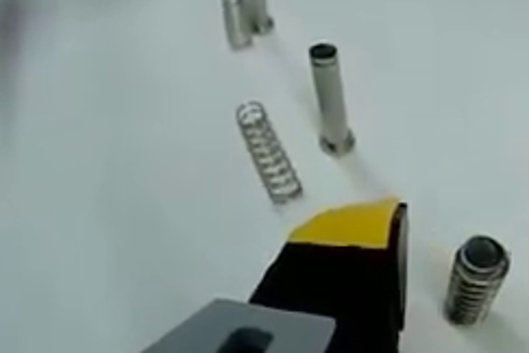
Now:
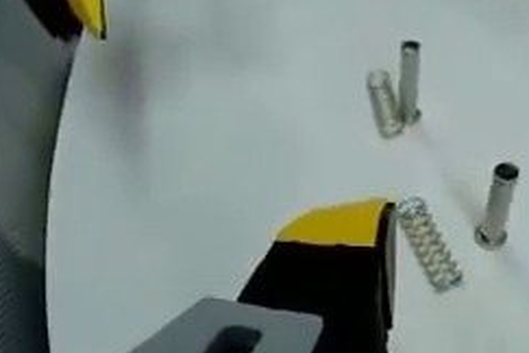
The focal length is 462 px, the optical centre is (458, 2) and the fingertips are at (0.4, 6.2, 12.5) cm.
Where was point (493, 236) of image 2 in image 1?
[338, 140]
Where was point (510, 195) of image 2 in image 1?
[339, 82]
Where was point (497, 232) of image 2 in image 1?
[341, 133]
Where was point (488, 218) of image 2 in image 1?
[326, 118]
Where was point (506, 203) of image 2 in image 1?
[338, 95]
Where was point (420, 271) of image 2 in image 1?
[261, 184]
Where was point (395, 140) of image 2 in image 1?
[245, 51]
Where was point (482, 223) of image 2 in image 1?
[323, 126]
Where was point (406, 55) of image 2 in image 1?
out of view
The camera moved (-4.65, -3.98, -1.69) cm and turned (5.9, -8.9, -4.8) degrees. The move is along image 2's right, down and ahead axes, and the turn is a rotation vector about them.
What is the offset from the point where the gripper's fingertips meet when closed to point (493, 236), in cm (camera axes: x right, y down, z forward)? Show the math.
Same point in image 1: (338, 140)
Lens distortion: too large to triangulate
Depth ≈ 21.0 cm
Right of the camera ≈ 1.7 cm
Down from the camera ≈ 11.7 cm
From the fingertips = (right, down, depth) − fingertips = (1.7, 11.7, 21.0) − (0.4, 6.2, 12.5) = (1.3, 5.5, 8.5) cm
If I closed now, would that point be between the fingertips? no
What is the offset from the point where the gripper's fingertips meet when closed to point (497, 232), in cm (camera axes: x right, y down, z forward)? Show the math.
Same point in image 1: (341, 133)
Lens distortion: too large to triangulate
Depth ≈ 20.9 cm
Right of the camera ≈ 1.9 cm
Down from the camera ≈ 11.4 cm
From the fingertips = (right, down, depth) − fingertips = (1.9, 11.4, 20.9) − (0.4, 6.2, 12.5) = (1.5, 5.2, 8.4) cm
If I closed now, would that point be between the fingertips? no
